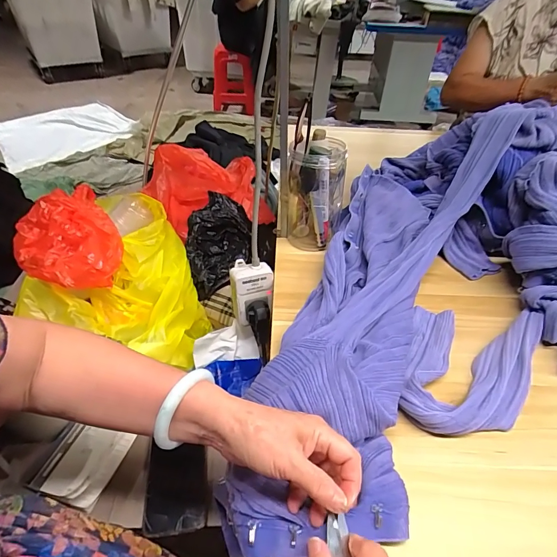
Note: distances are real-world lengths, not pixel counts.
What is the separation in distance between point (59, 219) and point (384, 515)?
55.7 centimetres

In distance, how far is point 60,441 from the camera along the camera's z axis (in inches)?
20.22

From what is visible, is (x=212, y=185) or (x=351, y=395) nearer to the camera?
(x=351, y=395)

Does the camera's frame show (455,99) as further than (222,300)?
Yes

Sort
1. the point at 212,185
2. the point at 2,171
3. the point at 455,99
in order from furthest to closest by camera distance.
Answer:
the point at 2,171 → the point at 455,99 → the point at 212,185

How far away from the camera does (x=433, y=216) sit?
0.555 metres

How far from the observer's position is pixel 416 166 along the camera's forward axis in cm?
68.9

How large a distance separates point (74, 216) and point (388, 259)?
478mm

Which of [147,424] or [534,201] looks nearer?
[147,424]

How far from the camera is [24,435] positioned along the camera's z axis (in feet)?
1.719

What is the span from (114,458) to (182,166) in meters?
0.573

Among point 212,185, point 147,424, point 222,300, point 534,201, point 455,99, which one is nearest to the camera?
point 147,424

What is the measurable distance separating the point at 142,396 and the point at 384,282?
30.9 cm

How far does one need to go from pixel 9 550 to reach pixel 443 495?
35.1 centimetres

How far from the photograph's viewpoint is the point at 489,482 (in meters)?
0.333

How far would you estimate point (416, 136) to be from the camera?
930 mm

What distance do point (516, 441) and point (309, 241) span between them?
1.229ft

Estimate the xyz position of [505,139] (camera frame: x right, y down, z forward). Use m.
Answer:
(0.323, -0.198, 0.521)

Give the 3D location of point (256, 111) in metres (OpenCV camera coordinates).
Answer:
(-0.027, -0.206, 0.453)

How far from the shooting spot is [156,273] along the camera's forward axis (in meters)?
0.601

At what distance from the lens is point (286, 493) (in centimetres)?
31.4

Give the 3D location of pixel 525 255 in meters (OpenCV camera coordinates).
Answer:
(0.318, -0.030, 0.472)

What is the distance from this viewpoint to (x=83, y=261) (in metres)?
0.518
